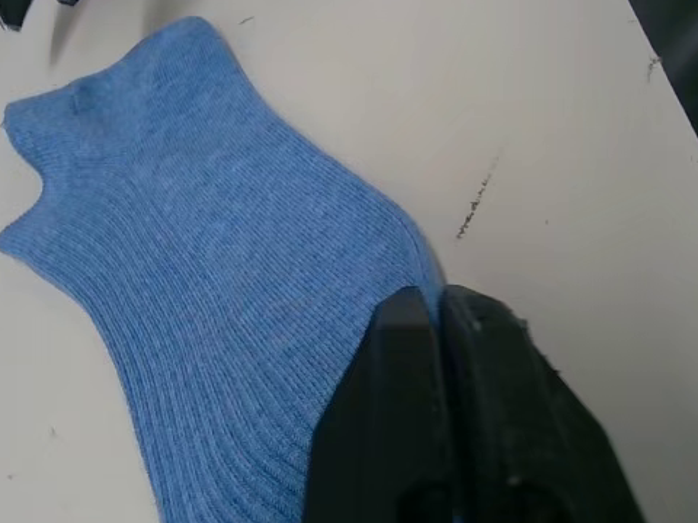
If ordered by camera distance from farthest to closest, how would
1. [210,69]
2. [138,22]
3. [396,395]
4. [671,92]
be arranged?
[138,22]
[210,69]
[671,92]
[396,395]

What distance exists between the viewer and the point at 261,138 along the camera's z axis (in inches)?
5.74

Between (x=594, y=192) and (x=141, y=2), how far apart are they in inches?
8.51

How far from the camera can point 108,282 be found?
150mm

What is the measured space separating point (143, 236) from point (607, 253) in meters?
0.11

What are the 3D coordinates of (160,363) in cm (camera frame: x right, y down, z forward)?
(-4.1, 2.2, 12.7)

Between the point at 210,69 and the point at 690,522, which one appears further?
the point at 210,69

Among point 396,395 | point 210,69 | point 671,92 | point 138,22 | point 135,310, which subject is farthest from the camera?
point 138,22

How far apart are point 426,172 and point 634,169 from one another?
0.140 ft

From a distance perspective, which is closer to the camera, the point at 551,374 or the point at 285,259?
the point at 551,374

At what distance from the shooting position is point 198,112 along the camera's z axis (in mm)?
170

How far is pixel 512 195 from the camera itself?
0.12 m

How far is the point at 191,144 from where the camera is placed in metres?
0.16

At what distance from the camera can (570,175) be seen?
4.45 inches

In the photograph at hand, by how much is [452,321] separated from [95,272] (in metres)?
0.11

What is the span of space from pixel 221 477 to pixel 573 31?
0.12 m

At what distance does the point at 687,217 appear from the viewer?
0.326 ft

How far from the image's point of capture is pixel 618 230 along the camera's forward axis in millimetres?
105

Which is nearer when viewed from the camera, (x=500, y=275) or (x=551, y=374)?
(x=551, y=374)

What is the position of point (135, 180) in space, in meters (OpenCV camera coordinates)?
(-0.059, -0.022, 0.162)

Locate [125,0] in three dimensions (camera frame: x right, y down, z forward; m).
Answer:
(-0.099, -0.116, 0.256)

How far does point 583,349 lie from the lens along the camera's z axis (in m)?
0.10
